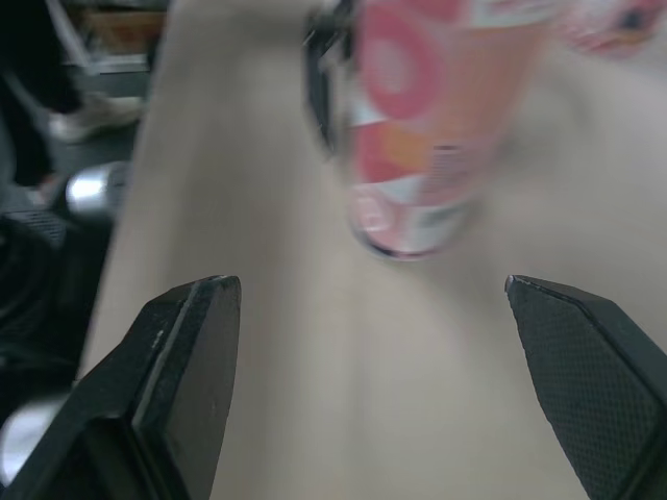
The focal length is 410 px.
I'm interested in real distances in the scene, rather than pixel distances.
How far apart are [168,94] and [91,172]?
18.5cm

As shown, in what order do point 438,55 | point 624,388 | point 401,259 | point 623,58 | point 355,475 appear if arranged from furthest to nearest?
point 623,58
point 401,259
point 355,475
point 438,55
point 624,388

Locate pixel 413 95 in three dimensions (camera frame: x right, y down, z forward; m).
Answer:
(0.025, -0.049, 0.131)

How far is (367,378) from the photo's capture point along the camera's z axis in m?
0.19

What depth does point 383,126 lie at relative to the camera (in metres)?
0.15

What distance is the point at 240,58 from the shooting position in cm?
29.5

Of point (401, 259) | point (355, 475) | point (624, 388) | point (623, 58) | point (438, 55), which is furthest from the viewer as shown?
point (623, 58)

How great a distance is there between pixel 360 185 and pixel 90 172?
0.34 metres

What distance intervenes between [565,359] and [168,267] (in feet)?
0.62

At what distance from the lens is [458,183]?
0.16 meters

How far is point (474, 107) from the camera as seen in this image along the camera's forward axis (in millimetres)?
130

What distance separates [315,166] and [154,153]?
0.328ft

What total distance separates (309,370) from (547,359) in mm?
123

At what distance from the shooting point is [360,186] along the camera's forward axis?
19.3 cm

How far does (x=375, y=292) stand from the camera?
20.8 cm

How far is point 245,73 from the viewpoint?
0.943 feet

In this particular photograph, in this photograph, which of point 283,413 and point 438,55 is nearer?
point 438,55

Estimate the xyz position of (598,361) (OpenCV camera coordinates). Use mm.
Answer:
(44, 19, 67)

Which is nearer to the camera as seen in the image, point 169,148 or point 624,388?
point 624,388

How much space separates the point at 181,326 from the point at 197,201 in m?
0.18

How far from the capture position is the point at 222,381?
78 millimetres

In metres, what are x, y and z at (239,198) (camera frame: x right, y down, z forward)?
(-0.055, -0.029, 0.236)

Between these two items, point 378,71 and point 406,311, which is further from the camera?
point 406,311
